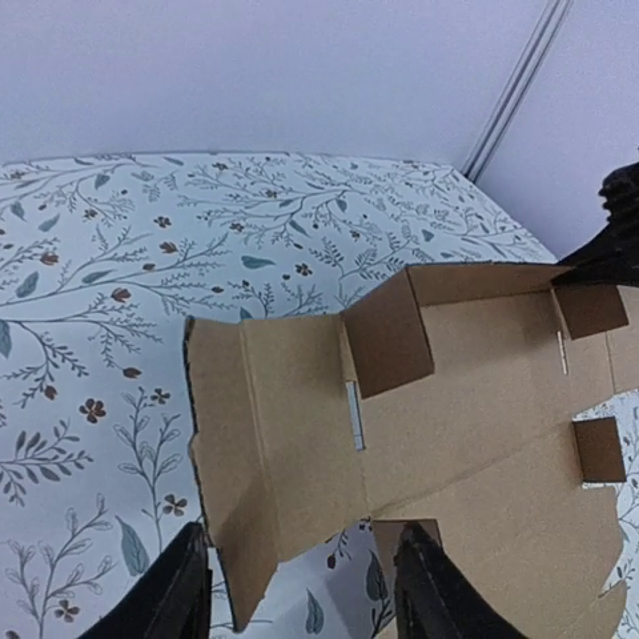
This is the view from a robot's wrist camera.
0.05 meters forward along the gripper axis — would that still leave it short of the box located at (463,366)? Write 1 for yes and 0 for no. 1
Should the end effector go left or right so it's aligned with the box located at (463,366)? Right
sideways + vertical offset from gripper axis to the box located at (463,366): 0.082 meters right / 0.032 meters down
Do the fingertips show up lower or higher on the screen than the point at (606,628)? Higher
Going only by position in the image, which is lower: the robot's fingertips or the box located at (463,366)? The robot's fingertips
